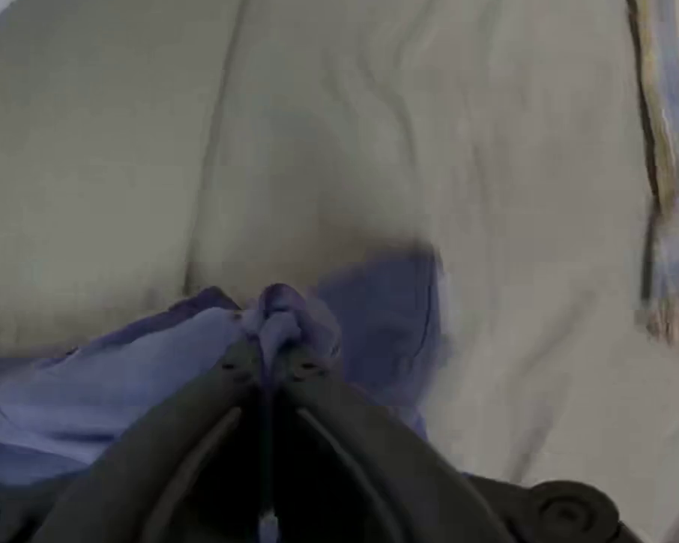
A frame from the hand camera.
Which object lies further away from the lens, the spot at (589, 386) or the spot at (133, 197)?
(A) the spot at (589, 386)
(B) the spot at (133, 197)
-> (B) the spot at (133, 197)
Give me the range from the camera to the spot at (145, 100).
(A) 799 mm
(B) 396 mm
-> (B) 396 mm
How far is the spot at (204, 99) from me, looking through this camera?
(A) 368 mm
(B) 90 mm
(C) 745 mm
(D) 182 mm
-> (A) 368 mm
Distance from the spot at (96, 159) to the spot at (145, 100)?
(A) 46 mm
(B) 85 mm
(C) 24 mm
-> (B) 85 mm
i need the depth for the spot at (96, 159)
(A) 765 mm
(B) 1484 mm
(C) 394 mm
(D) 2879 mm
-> (C) 394 mm
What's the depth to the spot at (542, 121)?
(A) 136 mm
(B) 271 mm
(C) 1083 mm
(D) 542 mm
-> (B) 271 mm
